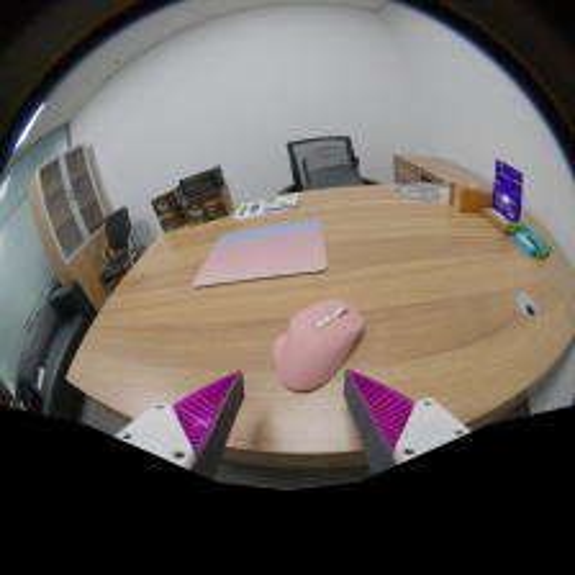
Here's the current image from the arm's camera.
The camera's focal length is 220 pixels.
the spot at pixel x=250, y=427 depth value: 20 centimetres
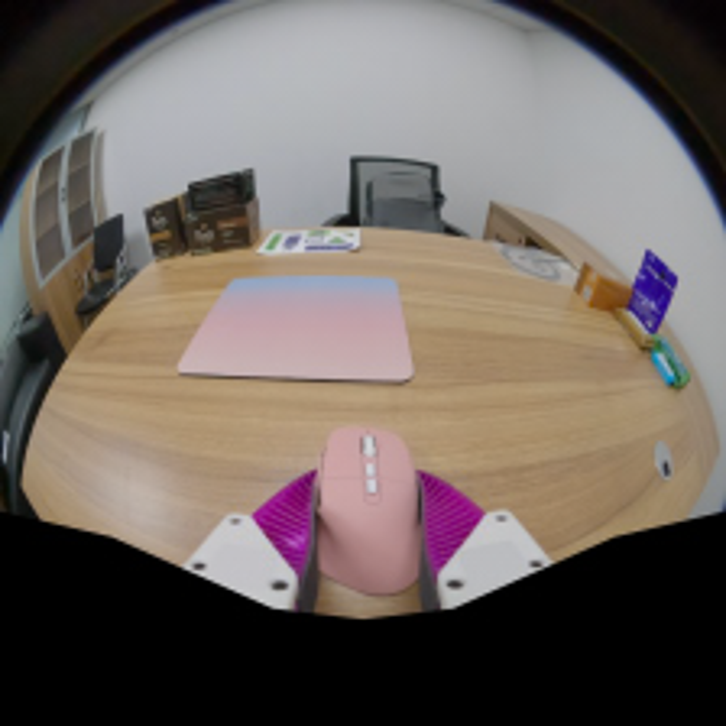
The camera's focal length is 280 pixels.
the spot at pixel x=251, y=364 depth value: 28 centimetres
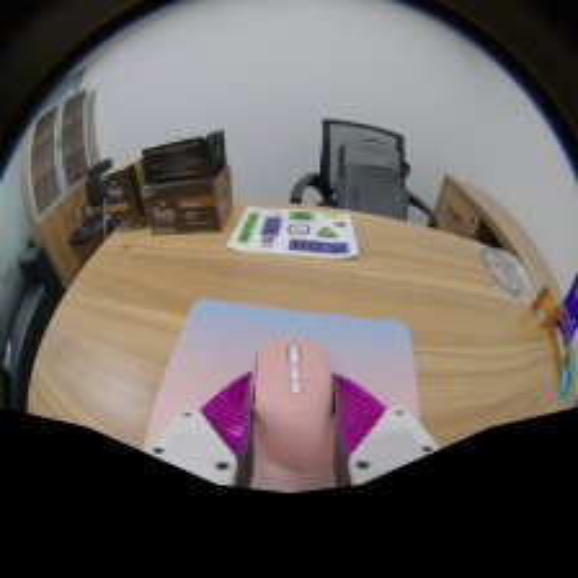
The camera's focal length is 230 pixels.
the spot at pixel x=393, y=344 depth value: 23 centimetres
